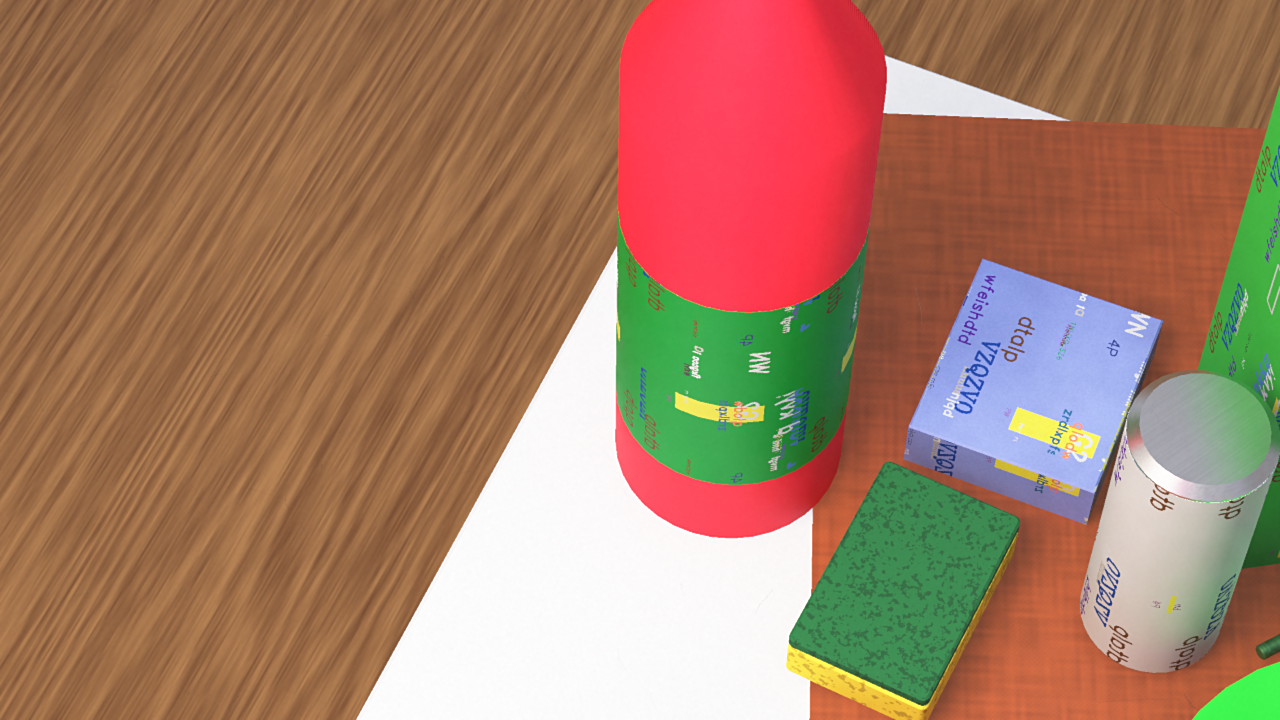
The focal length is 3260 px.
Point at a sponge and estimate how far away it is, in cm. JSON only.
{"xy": [902, 594], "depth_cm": 119.9}
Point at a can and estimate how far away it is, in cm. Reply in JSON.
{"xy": [1178, 519], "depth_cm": 111.4}
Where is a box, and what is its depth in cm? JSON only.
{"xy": [1033, 391], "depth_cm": 124.8}
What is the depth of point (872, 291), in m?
1.303
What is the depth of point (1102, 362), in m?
1.256
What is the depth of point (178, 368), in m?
2.201
